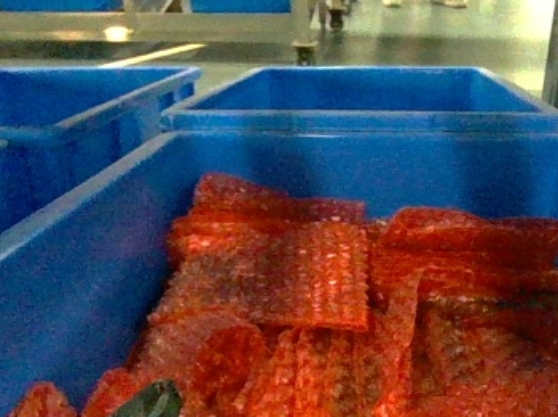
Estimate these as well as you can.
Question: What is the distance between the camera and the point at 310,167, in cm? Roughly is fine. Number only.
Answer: 55

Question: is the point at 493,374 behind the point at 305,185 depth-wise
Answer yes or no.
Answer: no

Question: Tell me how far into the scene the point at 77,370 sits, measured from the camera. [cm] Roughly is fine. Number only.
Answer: 36

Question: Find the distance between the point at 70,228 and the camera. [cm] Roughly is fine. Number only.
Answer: 36

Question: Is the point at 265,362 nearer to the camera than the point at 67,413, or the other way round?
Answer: point at 67,413

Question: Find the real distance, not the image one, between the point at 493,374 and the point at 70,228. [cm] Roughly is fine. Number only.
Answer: 25

